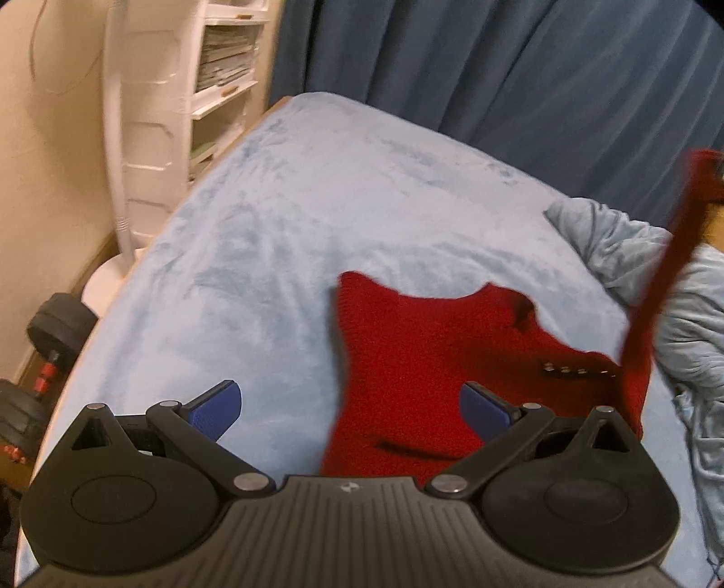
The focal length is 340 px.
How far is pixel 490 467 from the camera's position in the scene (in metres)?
0.065

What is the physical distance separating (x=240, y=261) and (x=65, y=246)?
647 mm

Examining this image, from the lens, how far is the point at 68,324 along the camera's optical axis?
514mm

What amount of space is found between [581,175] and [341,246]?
1210 mm

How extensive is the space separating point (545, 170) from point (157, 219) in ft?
4.510

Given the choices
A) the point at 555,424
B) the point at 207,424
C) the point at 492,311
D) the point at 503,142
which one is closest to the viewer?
the point at 555,424

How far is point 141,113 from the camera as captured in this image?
61.0cm

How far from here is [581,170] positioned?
1067mm

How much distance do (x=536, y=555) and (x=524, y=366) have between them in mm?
396

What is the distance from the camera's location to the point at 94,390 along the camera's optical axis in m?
0.228

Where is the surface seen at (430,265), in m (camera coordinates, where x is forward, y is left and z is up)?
(0.507, -0.117, 0.055)

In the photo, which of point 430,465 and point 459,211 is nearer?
point 430,465

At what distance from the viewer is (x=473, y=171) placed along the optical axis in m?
0.920

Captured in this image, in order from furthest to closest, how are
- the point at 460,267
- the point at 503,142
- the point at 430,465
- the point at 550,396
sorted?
the point at 503,142 → the point at 460,267 → the point at 550,396 → the point at 430,465

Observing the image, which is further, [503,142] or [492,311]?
[503,142]

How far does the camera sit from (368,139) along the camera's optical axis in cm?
82.1

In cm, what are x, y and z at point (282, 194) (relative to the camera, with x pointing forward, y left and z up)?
(51.4, 11.2, 17.1)

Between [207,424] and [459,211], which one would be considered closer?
[207,424]

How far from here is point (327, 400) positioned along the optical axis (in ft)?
0.999

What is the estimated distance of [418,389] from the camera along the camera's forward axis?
299mm

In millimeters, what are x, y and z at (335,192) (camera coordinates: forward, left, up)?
(570, 32, 192)

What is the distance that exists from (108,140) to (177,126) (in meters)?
0.204

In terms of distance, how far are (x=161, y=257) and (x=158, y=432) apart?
0.338 m
